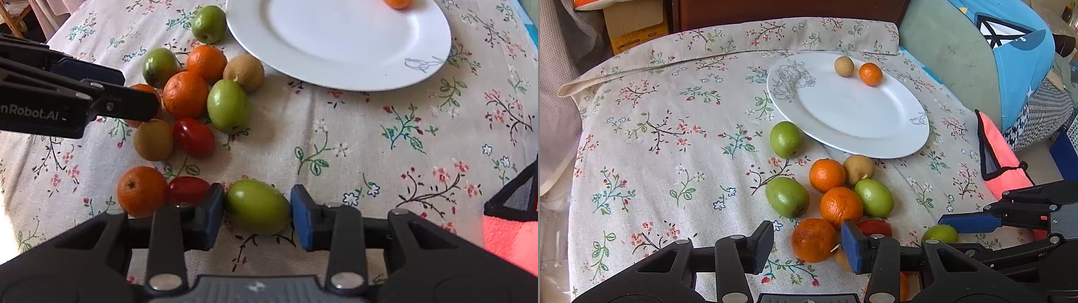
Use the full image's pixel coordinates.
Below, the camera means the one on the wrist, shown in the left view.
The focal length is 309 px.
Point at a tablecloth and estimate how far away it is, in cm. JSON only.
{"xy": [384, 138], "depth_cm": 19.0}
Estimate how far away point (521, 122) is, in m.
0.183
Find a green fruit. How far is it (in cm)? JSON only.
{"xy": [258, 207], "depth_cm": 14.5}
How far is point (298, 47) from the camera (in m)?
0.236
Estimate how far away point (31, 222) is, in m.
0.177
